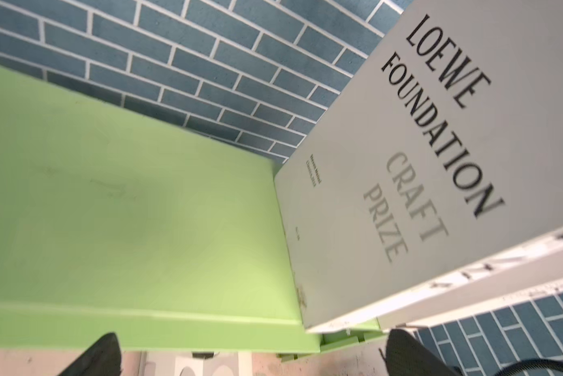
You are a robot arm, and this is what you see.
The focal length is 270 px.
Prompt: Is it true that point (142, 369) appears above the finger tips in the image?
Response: No.

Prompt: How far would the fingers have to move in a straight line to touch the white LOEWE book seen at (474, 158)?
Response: About 0.16 m.

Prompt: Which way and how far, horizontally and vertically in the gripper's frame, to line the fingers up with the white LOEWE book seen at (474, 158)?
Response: 0.13 m to the right and 0.03 m up.

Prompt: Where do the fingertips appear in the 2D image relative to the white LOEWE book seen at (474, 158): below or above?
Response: Below.

